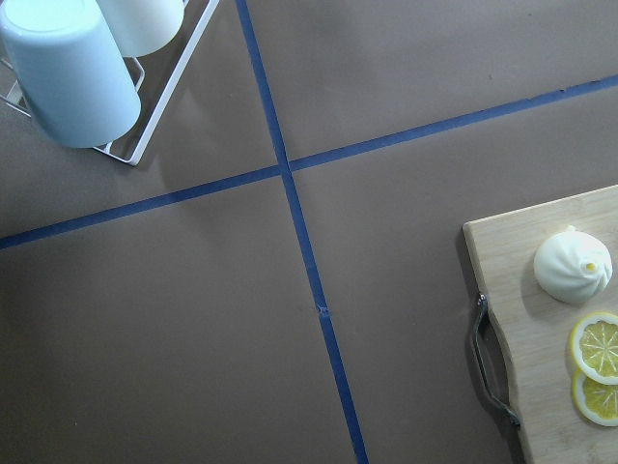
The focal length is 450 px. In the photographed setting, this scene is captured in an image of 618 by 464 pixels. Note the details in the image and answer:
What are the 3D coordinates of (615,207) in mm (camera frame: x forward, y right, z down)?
(389, 267, -23)

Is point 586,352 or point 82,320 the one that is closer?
point 586,352

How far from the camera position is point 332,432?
15.50 inches

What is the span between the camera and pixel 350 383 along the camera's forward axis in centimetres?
39.7

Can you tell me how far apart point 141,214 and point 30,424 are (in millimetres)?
211

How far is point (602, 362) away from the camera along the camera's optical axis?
1.222 ft

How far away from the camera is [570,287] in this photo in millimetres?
356

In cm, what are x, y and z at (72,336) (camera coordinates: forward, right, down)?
(40.4, -21.3, 9.3)

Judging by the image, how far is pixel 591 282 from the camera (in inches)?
13.79

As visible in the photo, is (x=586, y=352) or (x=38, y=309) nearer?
(x=586, y=352)

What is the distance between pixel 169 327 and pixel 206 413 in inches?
3.25

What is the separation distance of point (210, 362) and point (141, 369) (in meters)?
0.062

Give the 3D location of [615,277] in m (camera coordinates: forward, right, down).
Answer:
(0.383, 0.263, 0.038)

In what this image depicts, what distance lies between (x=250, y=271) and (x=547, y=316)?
0.260 meters

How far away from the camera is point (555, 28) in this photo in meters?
0.418

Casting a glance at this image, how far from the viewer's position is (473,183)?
1.341 ft

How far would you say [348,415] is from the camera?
0.395 m

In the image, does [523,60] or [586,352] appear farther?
[523,60]

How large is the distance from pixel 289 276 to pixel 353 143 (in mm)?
136

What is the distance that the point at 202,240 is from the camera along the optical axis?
16.13 inches
